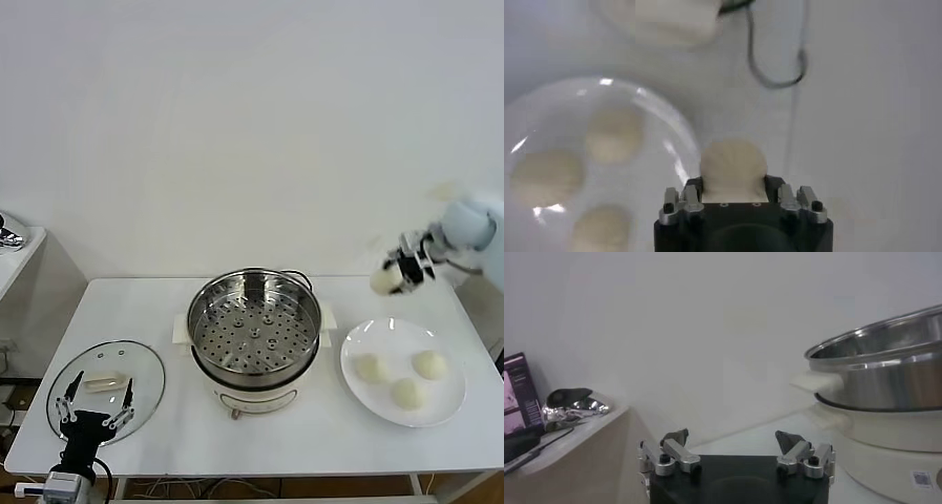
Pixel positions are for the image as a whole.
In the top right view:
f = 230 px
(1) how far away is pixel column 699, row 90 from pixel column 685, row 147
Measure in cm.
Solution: Straight-line distance, pixel column 685, row 147 to pixel column 699, row 90: 10.8 cm.
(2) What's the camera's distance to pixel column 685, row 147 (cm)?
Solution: Pixel column 685, row 147 appears at a camera distance of 38.5 cm.
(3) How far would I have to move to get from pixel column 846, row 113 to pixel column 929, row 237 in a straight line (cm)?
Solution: The estimated distance from pixel column 929, row 237 to pixel column 846, row 113 is 37.0 cm.
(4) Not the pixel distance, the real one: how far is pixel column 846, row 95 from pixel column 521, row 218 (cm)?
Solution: The distance of pixel column 846, row 95 from pixel column 521, row 218 is about 61.2 cm.
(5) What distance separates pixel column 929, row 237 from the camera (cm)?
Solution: The range from the camera to pixel column 929, row 237 is 53.7 cm.
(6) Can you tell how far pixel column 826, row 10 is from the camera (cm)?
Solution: Measured from the camera, pixel column 826, row 10 is 51.5 cm away.
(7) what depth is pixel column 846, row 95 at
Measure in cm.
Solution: The distance between the lens and pixel column 846, row 95 is 49.9 cm.
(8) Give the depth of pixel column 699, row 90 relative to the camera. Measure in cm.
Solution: Pixel column 699, row 90 is at a depth of 41.2 cm.
